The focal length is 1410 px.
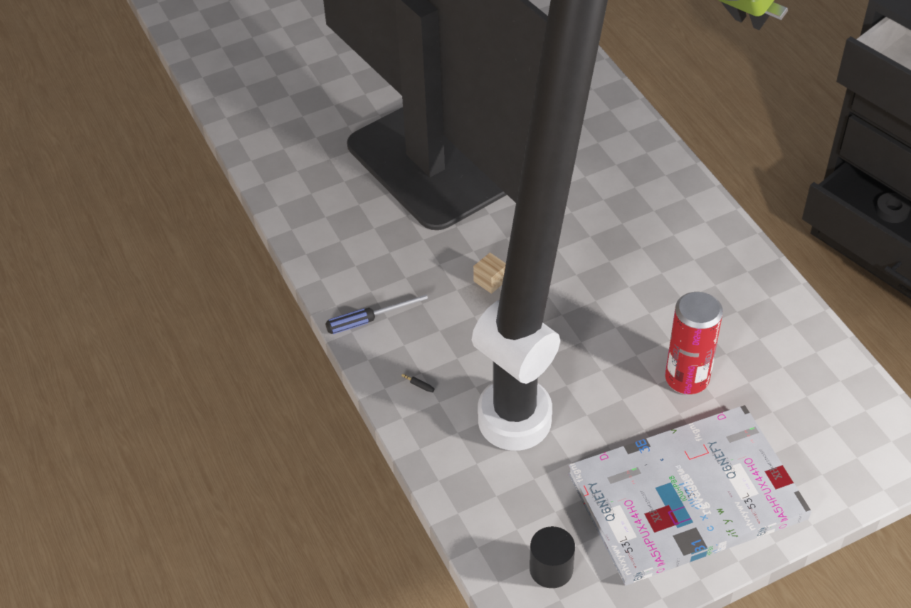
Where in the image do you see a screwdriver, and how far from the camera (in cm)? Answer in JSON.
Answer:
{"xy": [362, 317], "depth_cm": 173.0}

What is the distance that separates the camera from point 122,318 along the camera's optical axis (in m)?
2.85

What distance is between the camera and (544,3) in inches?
83.83

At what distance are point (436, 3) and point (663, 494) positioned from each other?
63.6cm

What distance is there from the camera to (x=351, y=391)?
1.69 metres

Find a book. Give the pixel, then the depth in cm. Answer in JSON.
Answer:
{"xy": [687, 494], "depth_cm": 155.6}

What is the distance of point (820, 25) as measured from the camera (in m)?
3.37

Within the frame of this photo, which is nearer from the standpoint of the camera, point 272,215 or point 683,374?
point 683,374

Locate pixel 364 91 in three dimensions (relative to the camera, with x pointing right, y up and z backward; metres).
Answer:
(-0.131, 0.303, -2.014)

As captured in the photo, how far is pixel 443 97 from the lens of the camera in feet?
5.89

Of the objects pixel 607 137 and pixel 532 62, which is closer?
pixel 532 62

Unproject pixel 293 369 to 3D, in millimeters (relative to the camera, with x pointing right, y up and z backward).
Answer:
(-317, -128, -2760)

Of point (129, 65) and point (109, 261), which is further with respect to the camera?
point (129, 65)

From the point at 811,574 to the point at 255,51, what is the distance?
1297 millimetres

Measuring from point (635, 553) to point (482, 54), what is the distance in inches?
23.62

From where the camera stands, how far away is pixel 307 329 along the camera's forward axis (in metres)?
2.82

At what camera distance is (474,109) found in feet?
5.71

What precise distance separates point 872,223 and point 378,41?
1.19m

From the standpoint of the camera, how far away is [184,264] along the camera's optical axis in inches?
115.77
